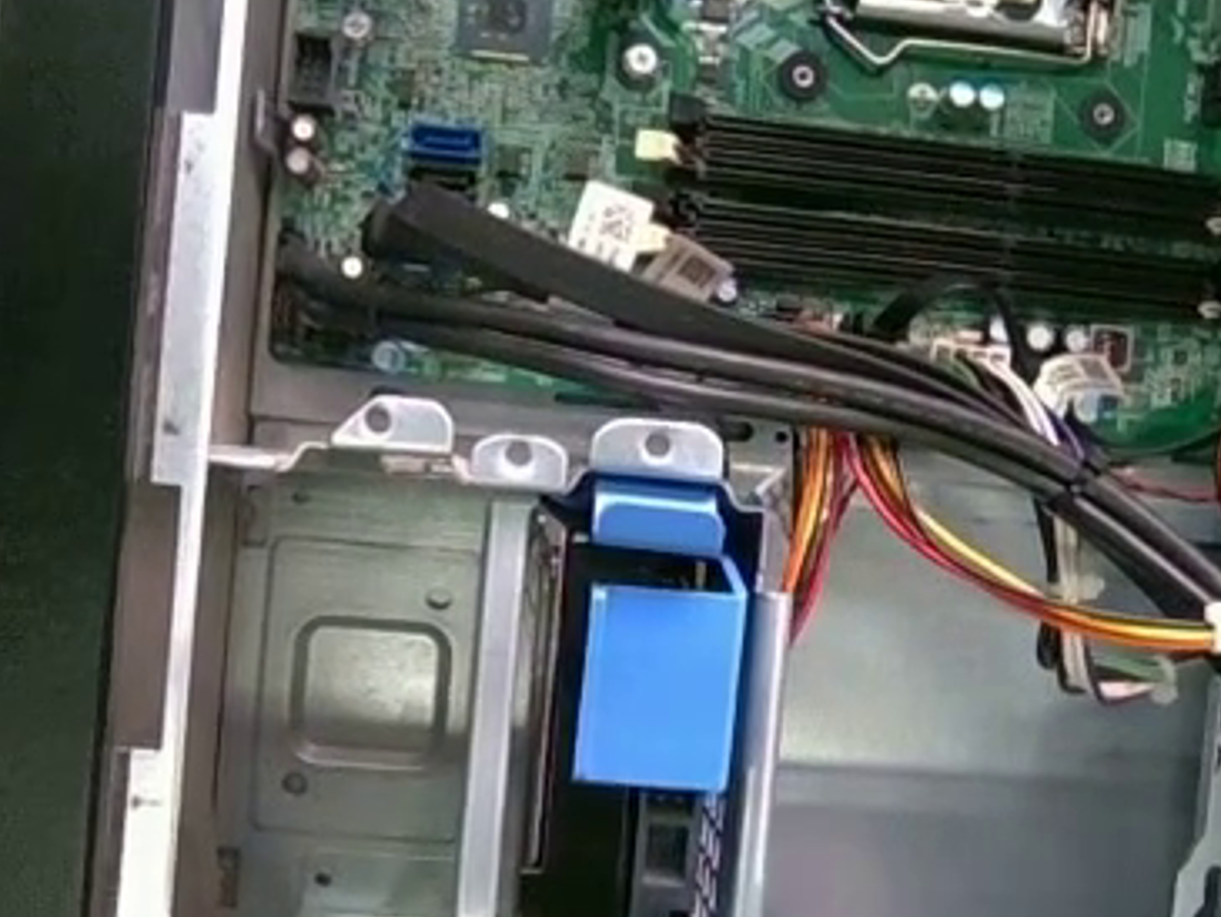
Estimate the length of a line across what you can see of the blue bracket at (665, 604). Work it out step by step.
Real size: about 4.0 cm
Edges: (654, 789), (673, 482)
Apparent size = sqrt((673 - 654)^2 + (789 - 482)^2) = 308 px
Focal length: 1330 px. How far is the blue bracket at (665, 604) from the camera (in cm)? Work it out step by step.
Depth = focal length * real size / apparent size = 1330 * 4.0 / 308 = 17.3 cm
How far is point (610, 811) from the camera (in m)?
0.18
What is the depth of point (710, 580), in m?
0.18
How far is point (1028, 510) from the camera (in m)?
0.34
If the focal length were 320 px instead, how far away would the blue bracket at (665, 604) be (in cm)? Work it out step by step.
Depth = focal length * real size / apparent size = 320 * 4.0 / 308 = 4.2 cm
